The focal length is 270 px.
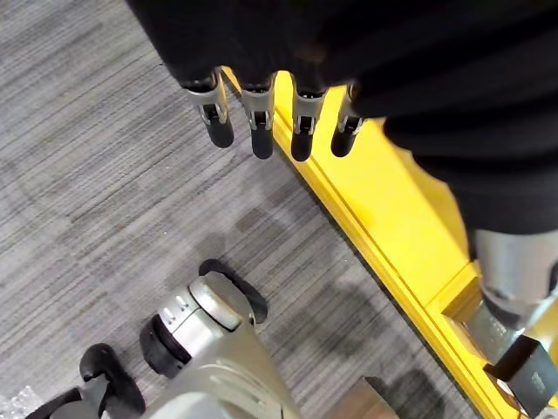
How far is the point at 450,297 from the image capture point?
0.479m

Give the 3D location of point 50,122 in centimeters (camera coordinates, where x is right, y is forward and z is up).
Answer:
(-46.9, 54.3, 20.4)

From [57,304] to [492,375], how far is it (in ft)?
2.735

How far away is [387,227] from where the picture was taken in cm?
45.7

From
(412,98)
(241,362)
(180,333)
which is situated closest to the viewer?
(412,98)

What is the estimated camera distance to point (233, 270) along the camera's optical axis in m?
0.614

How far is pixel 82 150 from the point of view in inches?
21.80

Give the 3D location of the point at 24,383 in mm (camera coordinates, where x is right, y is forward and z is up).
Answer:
(-511, 526, -314)

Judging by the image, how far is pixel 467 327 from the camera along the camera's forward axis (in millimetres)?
449

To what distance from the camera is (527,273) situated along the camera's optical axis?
0.322 ft

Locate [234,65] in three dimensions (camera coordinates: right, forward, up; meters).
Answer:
(-0.014, 0.075, 0.044)

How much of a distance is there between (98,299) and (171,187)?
0.274 meters

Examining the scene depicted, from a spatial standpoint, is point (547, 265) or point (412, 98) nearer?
point (412, 98)

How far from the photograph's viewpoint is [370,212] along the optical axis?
1.488ft

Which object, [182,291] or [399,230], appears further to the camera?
[399,230]

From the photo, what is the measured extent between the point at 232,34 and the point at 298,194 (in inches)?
22.85

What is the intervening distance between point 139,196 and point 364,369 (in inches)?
25.97

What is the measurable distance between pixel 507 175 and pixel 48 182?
2.335 ft

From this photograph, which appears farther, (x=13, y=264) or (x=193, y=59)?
(x=13, y=264)

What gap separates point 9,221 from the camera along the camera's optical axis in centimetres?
52.6

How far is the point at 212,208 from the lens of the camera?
0.605 meters

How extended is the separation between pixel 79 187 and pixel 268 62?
24.95 inches

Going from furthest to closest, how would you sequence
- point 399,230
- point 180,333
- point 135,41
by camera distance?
1. point 135,41
2. point 399,230
3. point 180,333
